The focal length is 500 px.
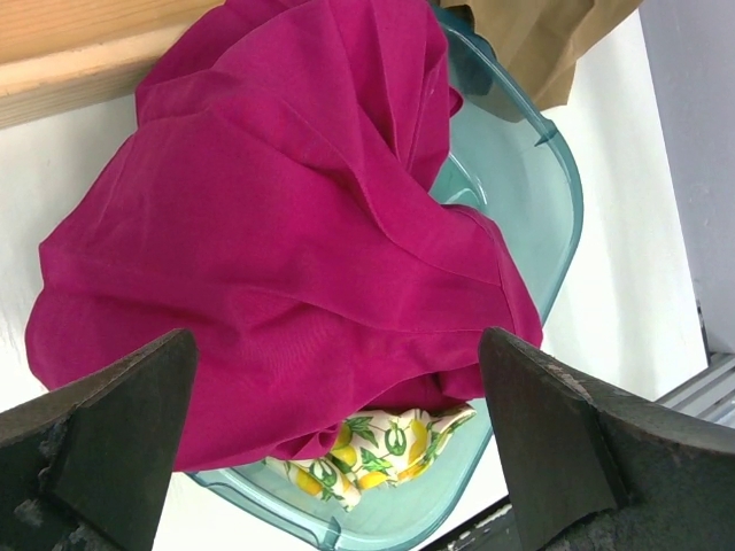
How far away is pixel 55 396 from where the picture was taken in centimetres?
9.0

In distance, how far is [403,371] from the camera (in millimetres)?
333

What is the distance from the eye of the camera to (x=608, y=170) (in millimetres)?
593

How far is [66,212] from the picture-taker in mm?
309

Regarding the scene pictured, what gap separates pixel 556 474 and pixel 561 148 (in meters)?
0.377

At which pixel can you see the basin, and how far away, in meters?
[538, 195], 0.443 meters

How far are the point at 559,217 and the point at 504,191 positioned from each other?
0.189 feet

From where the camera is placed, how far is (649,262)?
624mm

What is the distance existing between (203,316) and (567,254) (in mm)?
311

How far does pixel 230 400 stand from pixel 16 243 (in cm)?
17.2

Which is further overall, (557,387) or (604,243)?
(604,243)

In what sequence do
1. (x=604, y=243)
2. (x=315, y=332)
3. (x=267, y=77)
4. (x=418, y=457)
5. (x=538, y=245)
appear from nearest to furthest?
1. (x=267, y=77)
2. (x=315, y=332)
3. (x=418, y=457)
4. (x=538, y=245)
5. (x=604, y=243)

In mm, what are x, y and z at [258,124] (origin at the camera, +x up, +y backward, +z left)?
(75, -243, 54)

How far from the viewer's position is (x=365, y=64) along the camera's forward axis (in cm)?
29.2

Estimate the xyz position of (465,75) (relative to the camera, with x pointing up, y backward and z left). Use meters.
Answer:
(0.159, -0.396, -0.077)

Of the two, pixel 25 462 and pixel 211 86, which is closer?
pixel 25 462

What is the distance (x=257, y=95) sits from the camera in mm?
244

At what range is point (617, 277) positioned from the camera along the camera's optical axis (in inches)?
23.25
